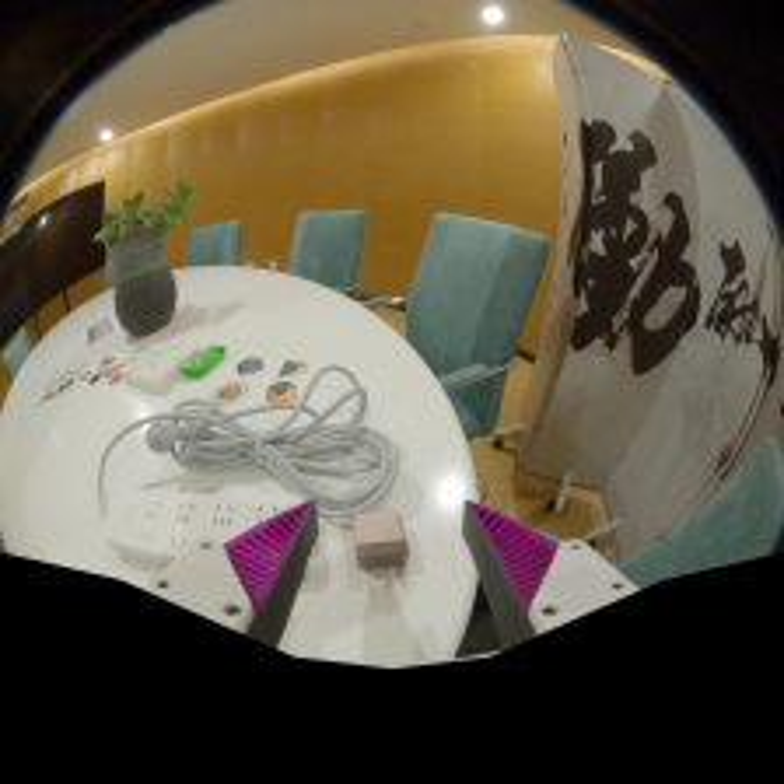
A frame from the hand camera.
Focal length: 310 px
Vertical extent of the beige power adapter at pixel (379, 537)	32 mm.
